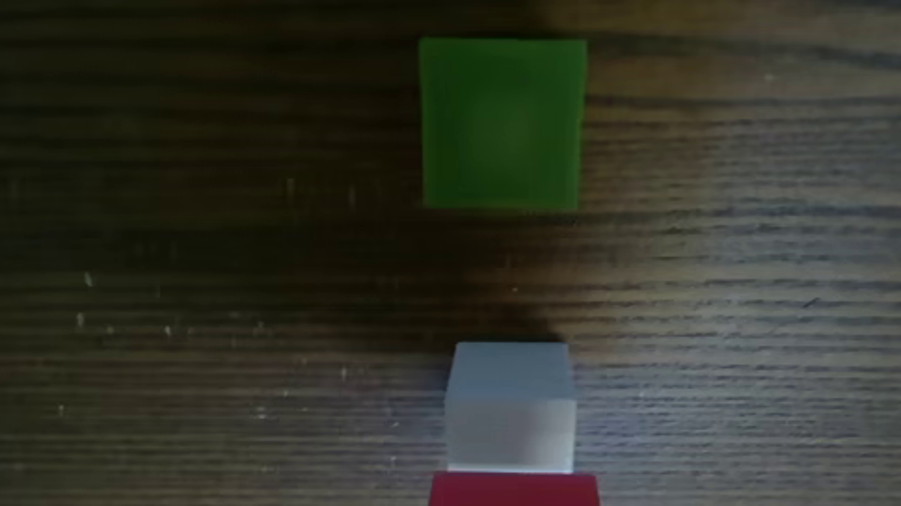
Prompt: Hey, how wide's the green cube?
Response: 0.025 meters, roughly.

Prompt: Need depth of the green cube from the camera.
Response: Approximately 0.092 meters.

